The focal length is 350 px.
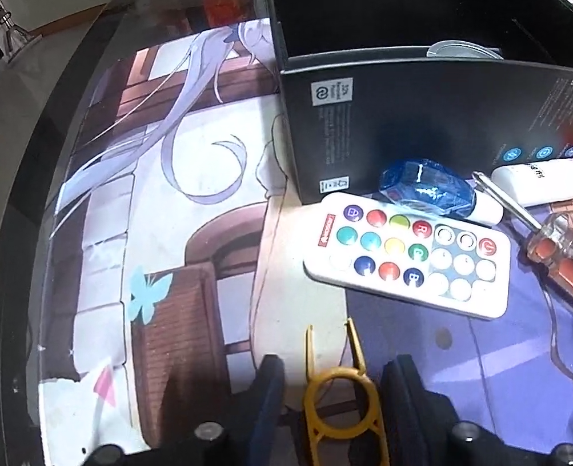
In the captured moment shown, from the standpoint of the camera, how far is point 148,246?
16.1 cm

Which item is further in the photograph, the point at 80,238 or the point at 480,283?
the point at 80,238

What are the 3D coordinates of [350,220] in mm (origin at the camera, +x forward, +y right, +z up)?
(146, 27, 5)

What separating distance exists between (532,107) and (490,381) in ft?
0.37

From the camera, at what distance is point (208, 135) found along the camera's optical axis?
189mm

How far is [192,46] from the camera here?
0.24 m

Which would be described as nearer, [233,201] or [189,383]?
[189,383]

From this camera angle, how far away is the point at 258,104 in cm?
19.5

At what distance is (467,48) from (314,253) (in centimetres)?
16.4

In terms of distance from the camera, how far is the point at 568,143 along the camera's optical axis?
0.13 meters

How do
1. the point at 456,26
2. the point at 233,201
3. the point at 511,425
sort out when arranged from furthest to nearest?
the point at 456,26, the point at 233,201, the point at 511,425

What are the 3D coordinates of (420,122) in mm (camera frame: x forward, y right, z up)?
(121, 49, 43)

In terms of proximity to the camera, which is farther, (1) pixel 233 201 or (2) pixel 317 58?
(2) pixel 317 58

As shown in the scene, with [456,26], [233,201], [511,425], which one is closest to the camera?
[511,425]

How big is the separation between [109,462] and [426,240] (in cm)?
13.5

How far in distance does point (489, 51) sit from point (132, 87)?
0.25 meters

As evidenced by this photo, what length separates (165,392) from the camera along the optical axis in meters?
0.13

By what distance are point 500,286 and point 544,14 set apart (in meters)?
0.18

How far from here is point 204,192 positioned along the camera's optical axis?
17.0 centimetres

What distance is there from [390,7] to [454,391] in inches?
8.41

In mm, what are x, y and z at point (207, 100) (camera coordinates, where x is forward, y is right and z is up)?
(205, -51, 83)

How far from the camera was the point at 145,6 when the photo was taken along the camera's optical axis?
43.84 inches

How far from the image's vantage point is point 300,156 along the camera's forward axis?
0.431ft
